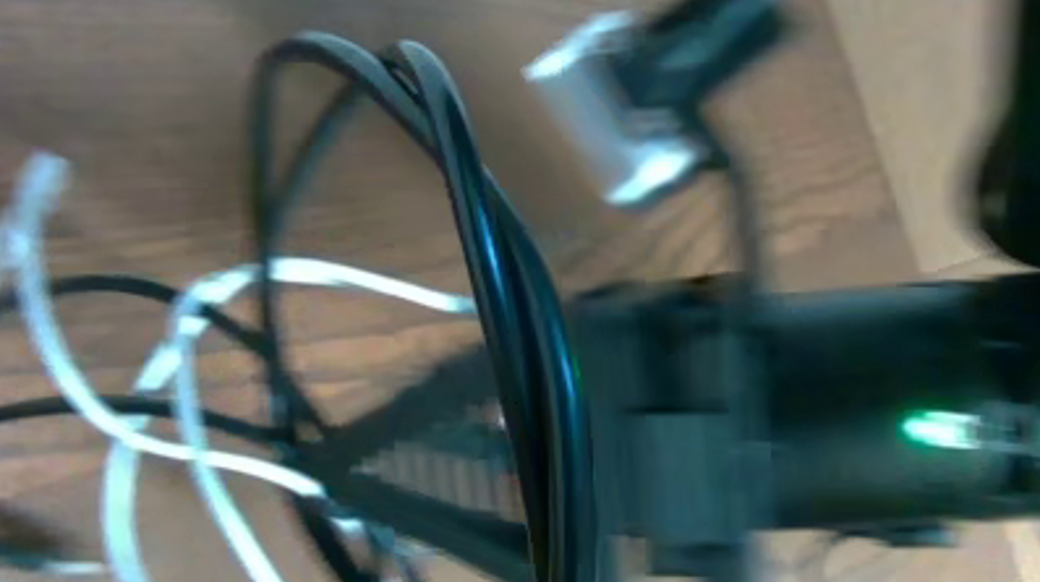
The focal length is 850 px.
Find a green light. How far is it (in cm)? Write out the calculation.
Location: (936, 429)
Edges: (902, 429), (978, 429)
Apparent span = 978 - 902 = 76 px
Actual span ≈ 1.5 cm
Depth = focal length · actual span / apparent span = 850 · 1.5 / 76 = 16.8 cm
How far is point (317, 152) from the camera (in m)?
0.413
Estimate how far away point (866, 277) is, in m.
0.778
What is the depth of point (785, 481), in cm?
17.9
